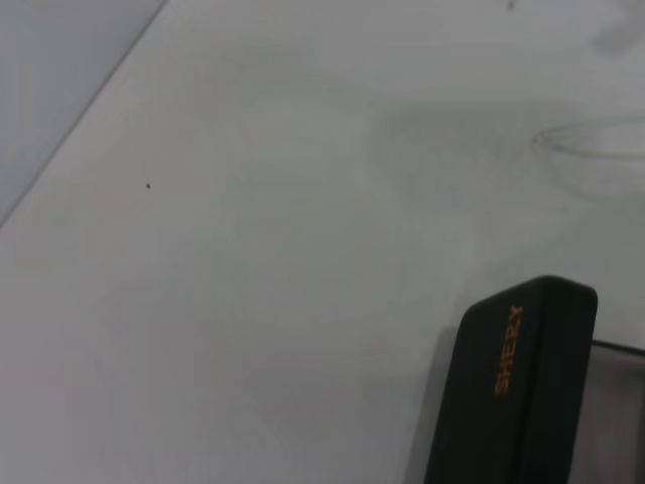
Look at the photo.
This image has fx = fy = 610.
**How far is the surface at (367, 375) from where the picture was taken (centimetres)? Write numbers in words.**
twenty-seven centimetres

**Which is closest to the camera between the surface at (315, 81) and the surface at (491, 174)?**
the surface at (491, 174)

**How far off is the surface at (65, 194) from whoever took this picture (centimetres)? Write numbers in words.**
thirty-six centimetres

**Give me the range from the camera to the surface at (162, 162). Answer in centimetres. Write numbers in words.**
thirty-five centimetres

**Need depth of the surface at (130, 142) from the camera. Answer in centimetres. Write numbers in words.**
thirty-six centimetres

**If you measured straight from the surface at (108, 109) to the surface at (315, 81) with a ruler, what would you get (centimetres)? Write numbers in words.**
thirteen centimetres

